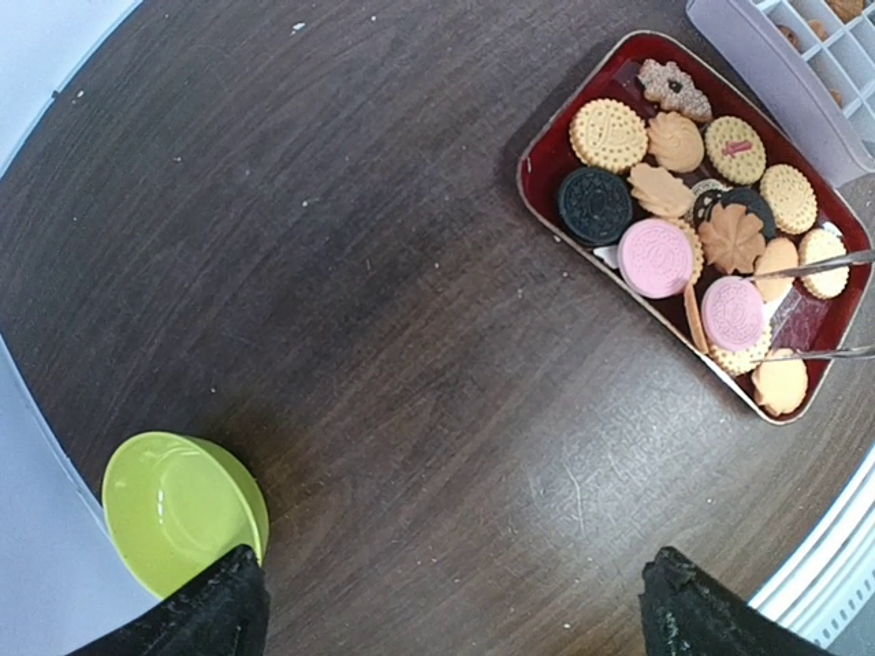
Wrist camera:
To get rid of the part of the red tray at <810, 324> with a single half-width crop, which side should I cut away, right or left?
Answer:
Right.
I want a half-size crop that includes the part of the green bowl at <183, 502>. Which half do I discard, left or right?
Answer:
Right.
